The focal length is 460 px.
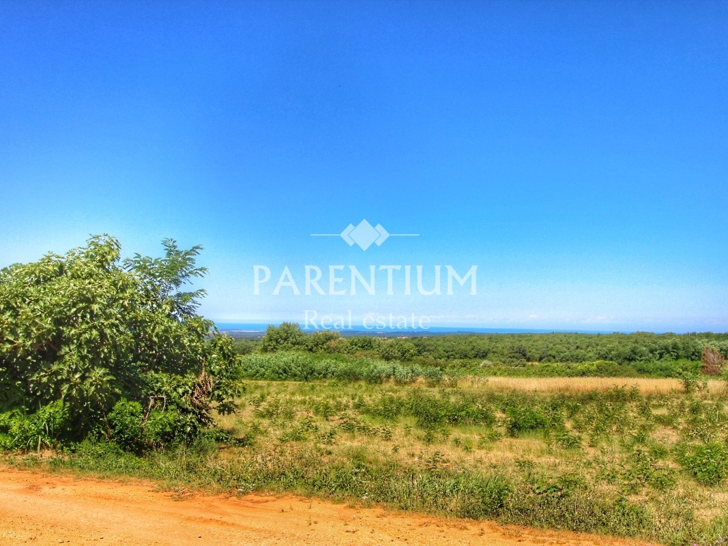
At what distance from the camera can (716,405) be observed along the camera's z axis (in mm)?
15382

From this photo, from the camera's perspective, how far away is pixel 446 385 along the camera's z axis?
23136 mm

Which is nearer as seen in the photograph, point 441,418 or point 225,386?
point 225,386

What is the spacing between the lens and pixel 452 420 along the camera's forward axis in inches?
517

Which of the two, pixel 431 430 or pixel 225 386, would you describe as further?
pixel 431 430

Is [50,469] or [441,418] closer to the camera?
[50,469]

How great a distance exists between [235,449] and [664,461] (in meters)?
8.51

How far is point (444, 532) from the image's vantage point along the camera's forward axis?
5330 mm

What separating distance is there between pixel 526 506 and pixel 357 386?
58.0ft

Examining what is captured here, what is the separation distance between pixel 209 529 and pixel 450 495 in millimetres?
3051

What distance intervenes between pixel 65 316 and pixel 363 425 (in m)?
7.22

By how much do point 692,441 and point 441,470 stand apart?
298 inches

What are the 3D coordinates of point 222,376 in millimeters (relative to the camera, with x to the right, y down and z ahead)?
(-2960, 2165, 9705)

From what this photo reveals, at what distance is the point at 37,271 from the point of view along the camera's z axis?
8.88 m

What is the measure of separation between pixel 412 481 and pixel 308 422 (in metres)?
5.85

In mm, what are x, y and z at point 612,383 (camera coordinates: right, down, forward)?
(12269, 5496, 22903)

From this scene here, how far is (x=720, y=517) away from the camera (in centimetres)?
579

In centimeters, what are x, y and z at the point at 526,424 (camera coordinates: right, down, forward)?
(421, 393, 1203)

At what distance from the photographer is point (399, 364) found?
29.0 meters

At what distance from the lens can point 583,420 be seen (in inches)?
520

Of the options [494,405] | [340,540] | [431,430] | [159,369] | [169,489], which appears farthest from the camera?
[494,405]

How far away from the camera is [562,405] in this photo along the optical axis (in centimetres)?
1549

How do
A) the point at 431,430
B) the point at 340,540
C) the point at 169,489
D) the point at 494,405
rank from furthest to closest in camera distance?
1. the point at 494,405
2. the point at 431,430
3. the point at 169,489
4. the point at 340,540
